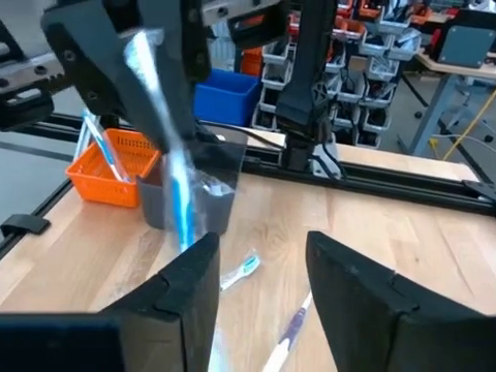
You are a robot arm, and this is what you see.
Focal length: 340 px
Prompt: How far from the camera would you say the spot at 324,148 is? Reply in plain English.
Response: From where the picture was taken, the spot at 324,148 is about 63.9cm away.

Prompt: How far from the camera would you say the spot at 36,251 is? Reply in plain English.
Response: From where the picture was taken, the spot at 36,251 is about 41.9cm away.

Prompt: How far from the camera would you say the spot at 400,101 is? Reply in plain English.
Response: From where the picture was taken, the spot at 400,101 is about 353.5cm away.

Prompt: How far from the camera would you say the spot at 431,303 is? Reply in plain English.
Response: From where the picture was taken, the spot at 431,303 is about 6.3cm away.

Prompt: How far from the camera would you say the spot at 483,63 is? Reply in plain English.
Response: From where the picture was taken, the spot at 483,63 is about 192.3cm away.

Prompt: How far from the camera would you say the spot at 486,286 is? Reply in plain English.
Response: From where the picture was taken, the spot at 486,286 is about 47.0cm away.

